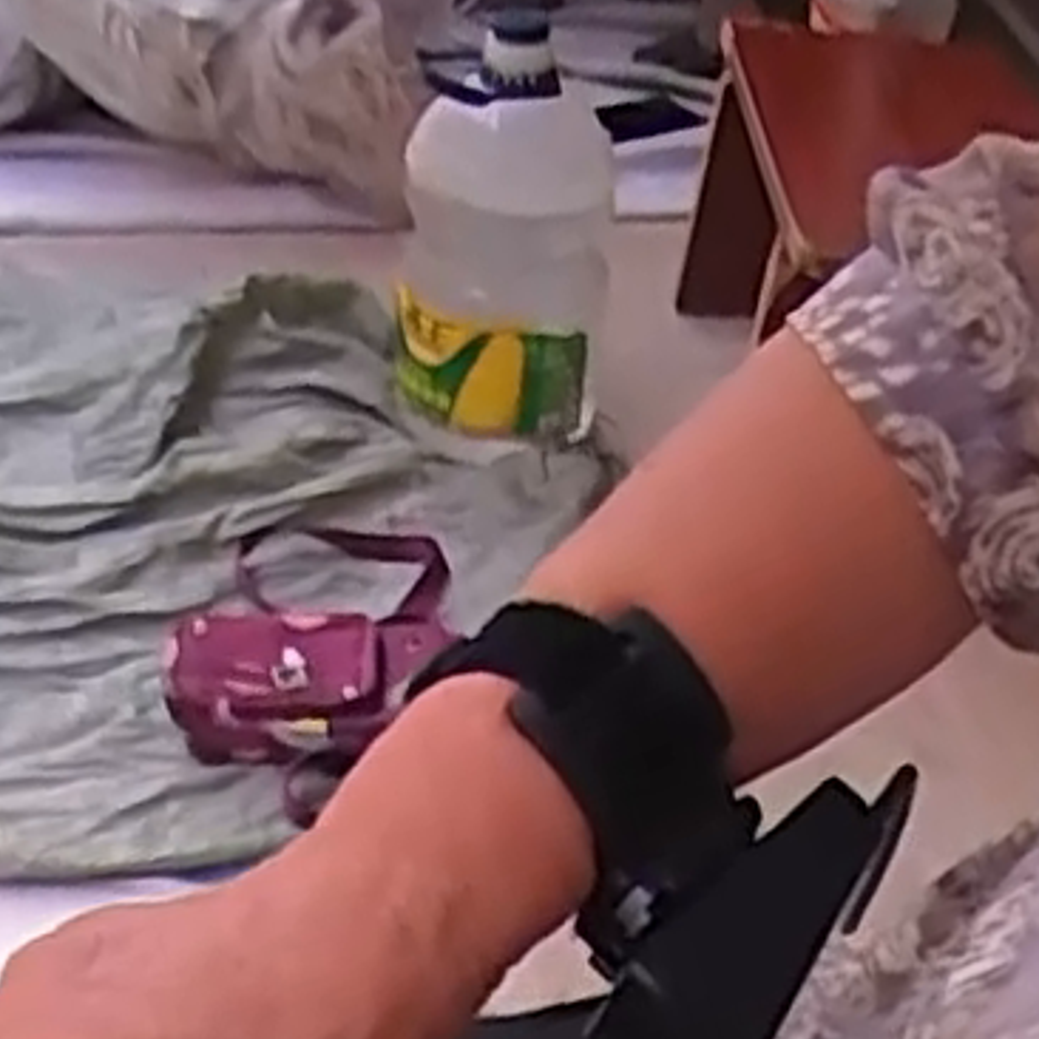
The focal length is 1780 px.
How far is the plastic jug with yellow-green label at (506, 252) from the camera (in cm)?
137.4
